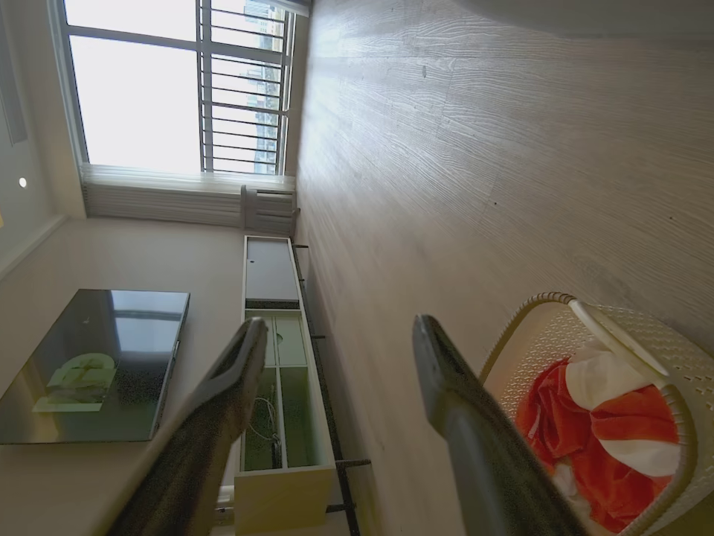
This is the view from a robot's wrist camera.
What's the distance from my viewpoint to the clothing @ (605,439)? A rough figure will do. 40 cm.
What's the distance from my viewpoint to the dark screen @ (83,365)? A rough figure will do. 191 cm.
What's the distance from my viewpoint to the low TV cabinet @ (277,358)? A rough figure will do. 178 cm.
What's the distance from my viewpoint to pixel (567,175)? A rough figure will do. 58 cm.
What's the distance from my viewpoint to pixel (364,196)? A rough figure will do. 158 cm.
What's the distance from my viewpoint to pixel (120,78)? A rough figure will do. 352 cm.
